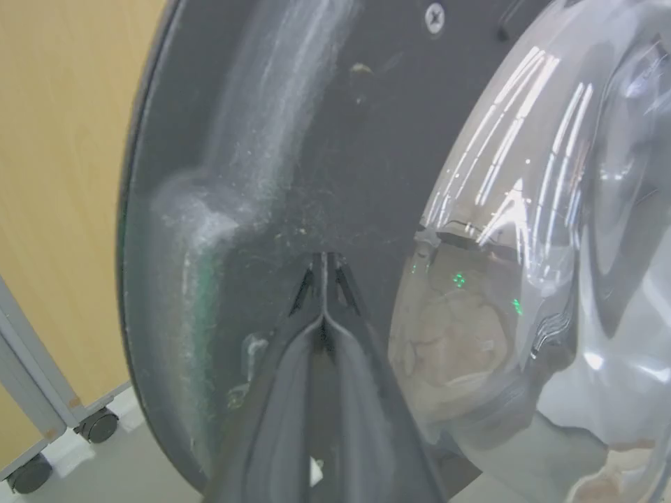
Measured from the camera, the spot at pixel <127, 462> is 24.6 in away.
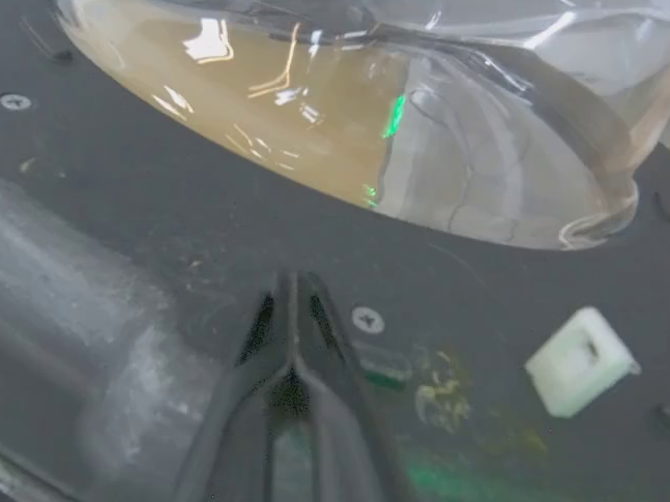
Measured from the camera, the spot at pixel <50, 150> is 5.4 in away.
